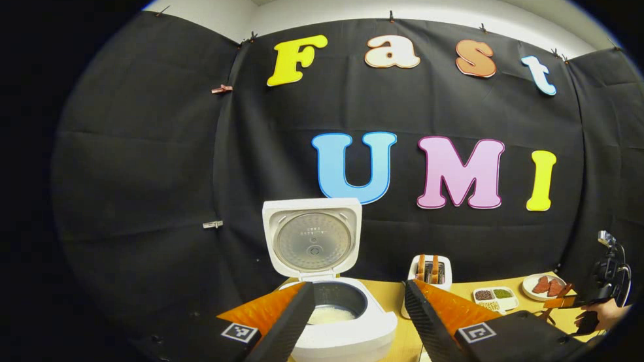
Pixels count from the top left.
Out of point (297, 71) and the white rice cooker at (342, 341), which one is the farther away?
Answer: Point (297, 71).
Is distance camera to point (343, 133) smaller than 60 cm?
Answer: No.
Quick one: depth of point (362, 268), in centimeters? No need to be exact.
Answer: 82 cm.
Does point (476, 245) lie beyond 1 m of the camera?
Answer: No.
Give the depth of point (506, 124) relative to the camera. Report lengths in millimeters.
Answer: 567 mm.
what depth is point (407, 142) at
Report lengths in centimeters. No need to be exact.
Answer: 73 cm.
